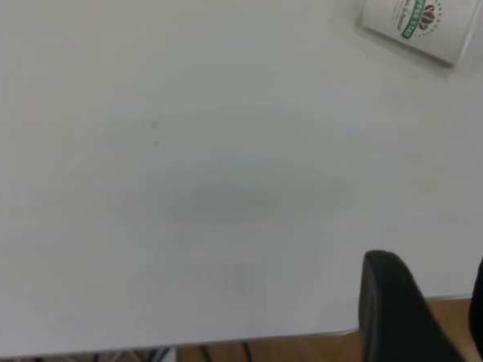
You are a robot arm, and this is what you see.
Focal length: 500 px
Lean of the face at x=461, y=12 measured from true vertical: 38 degrees
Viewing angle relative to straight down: 25 degrees
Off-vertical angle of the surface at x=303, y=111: 90 degrees
